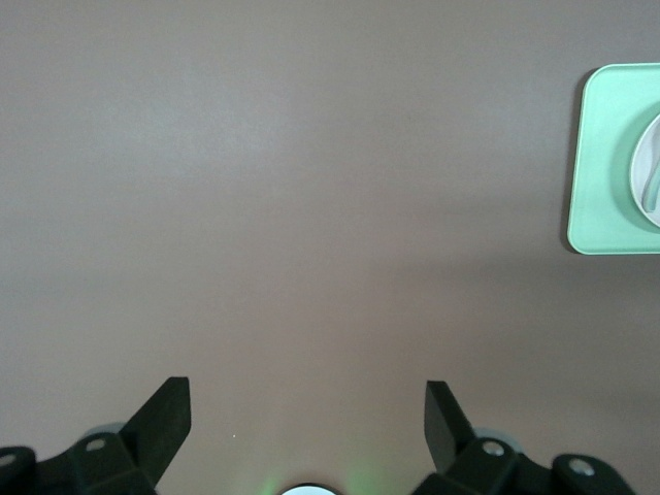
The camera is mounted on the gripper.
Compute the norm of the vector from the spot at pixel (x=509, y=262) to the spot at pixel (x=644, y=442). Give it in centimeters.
Roughly 40.1 centimeters
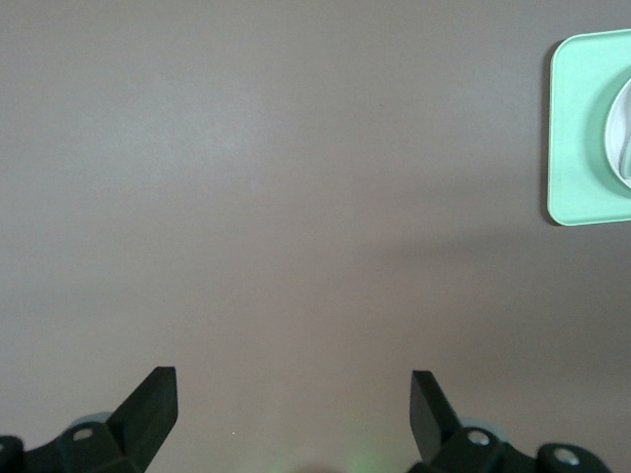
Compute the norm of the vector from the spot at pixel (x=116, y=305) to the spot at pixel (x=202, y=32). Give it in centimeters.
Roughly 44.1 centimeters
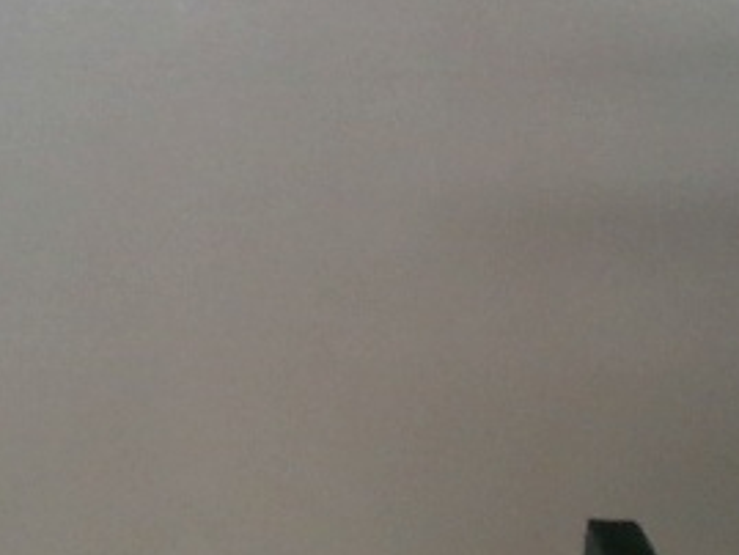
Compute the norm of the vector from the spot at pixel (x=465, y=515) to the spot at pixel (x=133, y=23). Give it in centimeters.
Roughly 35.8 centimeters
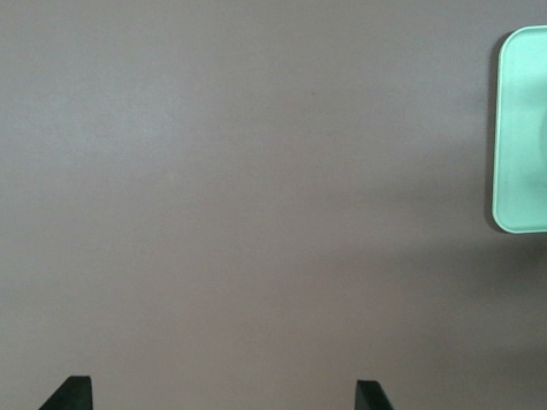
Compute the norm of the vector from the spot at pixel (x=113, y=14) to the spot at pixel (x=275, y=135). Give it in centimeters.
Roughly 26.3 centimeters
